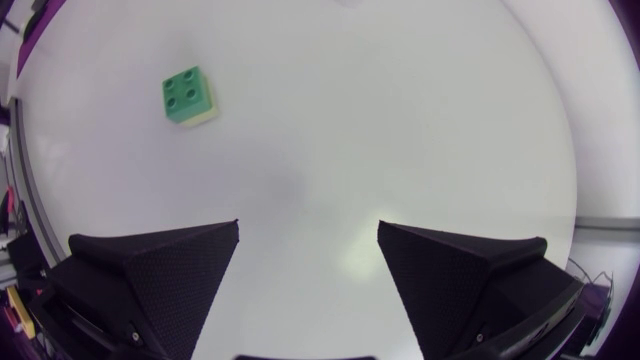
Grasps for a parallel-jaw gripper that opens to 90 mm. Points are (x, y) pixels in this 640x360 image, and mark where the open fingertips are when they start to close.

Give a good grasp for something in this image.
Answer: [[157, 120], [239, 86]]

